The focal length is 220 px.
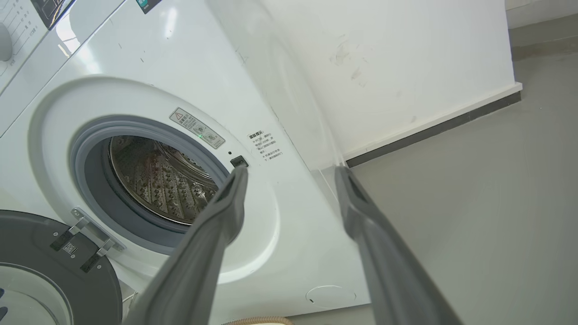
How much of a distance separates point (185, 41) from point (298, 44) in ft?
2.04

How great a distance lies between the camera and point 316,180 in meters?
0.36

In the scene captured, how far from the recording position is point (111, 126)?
35.3 cm

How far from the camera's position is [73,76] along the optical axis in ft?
0.97

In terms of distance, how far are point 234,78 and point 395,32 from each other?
28.24 inches

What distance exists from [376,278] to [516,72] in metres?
1.34

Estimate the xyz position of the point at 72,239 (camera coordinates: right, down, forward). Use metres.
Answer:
(-0.453, 0.168, 0.452)

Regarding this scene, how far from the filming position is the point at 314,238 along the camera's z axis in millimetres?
416

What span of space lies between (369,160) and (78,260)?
1.00 metres

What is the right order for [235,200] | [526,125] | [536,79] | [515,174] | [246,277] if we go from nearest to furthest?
1. [235,200]
2. [246,277]
3. [515,174]
4. [526,125]
5. [536,79]

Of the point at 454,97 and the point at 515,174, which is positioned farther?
the point at 454,97

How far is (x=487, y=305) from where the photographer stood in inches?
16.94

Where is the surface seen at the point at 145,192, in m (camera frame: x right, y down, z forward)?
(-0.395, 0.092, 0.620)

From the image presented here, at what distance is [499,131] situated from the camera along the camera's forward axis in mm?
756

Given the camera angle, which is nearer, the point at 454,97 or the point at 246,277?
the point at 246,277

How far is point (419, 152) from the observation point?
2.892 feet

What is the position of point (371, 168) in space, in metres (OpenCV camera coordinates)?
(0.360, 0.035, 0.958)

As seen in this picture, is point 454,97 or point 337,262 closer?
point 337,262

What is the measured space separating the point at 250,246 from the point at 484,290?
505mm

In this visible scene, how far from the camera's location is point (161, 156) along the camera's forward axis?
2.506 ft

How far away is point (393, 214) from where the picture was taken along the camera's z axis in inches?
28.37

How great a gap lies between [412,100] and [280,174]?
29.23 inches

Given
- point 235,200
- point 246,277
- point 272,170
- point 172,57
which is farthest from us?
point 246,277
